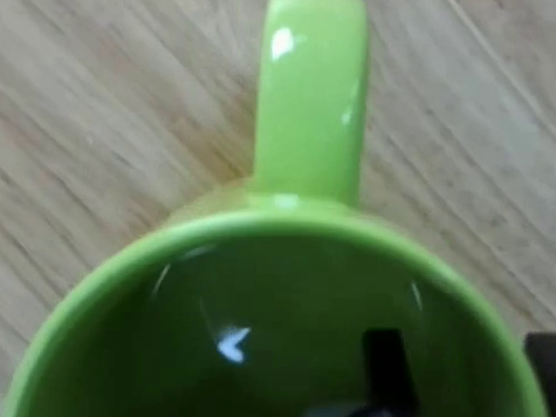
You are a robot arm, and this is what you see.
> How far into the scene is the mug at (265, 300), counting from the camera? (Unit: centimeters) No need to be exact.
22 cm
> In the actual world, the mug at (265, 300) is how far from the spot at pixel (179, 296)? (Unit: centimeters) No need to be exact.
2 cm
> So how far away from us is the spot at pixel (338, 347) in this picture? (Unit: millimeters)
219 mm
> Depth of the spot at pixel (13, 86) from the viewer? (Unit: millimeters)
217 mm
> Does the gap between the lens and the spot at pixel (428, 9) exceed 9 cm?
yes
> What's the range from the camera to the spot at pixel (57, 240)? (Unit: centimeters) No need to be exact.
22 cm
